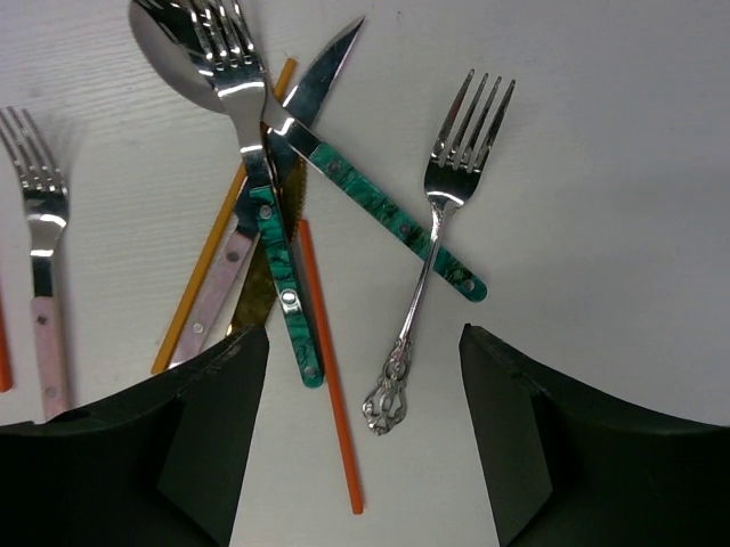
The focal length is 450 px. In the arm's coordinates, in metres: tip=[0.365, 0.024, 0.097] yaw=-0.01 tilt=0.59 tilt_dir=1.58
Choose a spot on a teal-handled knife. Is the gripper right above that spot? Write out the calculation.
Teal-handled knife: pixel (388, 211)
Spot straight below the gripper: (365, 265)
Gap right in the picture ≈ 0.011 m
Gap up in the picture ≈ 0.030 m
Picture right, in the arm's axes = (cos(yaw), sin(yaw)) = (cos(-0.01), sin(-0.01)) = (1.000, -0.010)
Picture up, in the arm's axes = (-sin(yaw), cos(yaw)) = (0.010, 1.000)
Move = gap right · picture right + gap up · picture up = 0.011 · (1.000, -0.010) + 0.030 · (0.010, 1.000) = (0.011, 0.030) m
Goal = tip + move = (0.365, 0.024) + (0.011, 0.030) = (0.376, 0.054) m
Length of the move = √(0.011² + 0.030²) = 0.032 m
Lined up (within 0.02 m)? 0.032 ≥ 0.02, so no
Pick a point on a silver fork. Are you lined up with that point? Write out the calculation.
Silver fork: pixel (424, 285)
Spot straight below the gripper: (365, 265)
Gap right in the picture ≈ 0.031 m
Gap up in the picture ≈ -0.010 m
Picture right, in the arm's axes = (cos(yaw), sin(yaw)) = (cos(-0.01), sin(-0.01)) = (1.000, -0.010)
Picture up, in the arm's axes = (-sin(yaw), cos(yaw)) = (0.010, 1.000)
Move = gap right · picture right + gap up · picture up = 0.031 · (1.000, -0.010) + (-0.010) · (0.010, 1.000) = (0.031, -0.010) m
Goal = tip + move = (0.365, 0.024) + (0.031, -0.010) = (0.396, 0.014) m
Length of the move = √(0.031² + (-0.010)²) = 0.033 m
Lined up (within 0.02 m)? 0.033 ≥ 0.02, so no
